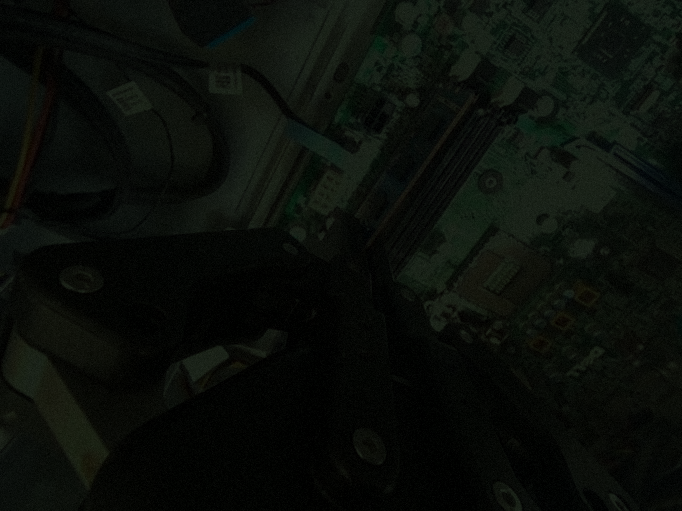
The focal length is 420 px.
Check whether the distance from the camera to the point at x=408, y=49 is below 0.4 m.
yes
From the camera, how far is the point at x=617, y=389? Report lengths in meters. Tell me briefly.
About 0.261 m from the camera.
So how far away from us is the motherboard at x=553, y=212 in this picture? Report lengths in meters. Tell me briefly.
Somewhere near 0.207 m.
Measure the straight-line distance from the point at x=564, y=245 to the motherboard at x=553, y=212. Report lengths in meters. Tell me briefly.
Estimated: 0.021 m.
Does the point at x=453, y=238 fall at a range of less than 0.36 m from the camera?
yes
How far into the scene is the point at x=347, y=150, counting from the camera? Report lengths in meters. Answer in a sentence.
The point at x=347, y=150 sits about 0.175 m away.
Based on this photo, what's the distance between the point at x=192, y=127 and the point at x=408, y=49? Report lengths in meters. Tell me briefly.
approx 0.107 m
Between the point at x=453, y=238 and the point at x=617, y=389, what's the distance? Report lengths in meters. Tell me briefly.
roughly 0.156 m
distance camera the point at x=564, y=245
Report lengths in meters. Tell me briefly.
Maybe 0.215 m.
